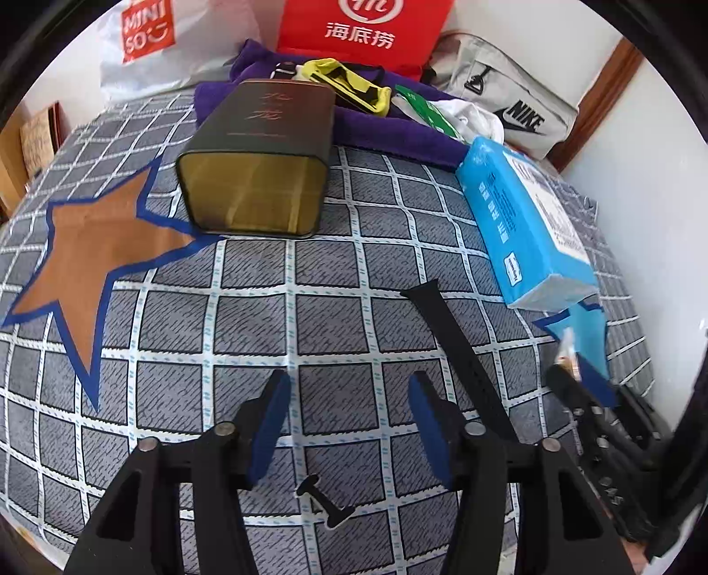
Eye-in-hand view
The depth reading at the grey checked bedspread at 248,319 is 13 centimetres.
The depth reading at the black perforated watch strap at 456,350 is 16 centimetres.
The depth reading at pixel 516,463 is 6 centimetres.
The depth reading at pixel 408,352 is 15 centimetres.
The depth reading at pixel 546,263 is 14 centimetres.
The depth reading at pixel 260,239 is 16 centimetres.
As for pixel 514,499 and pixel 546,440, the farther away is pixel 514,499.
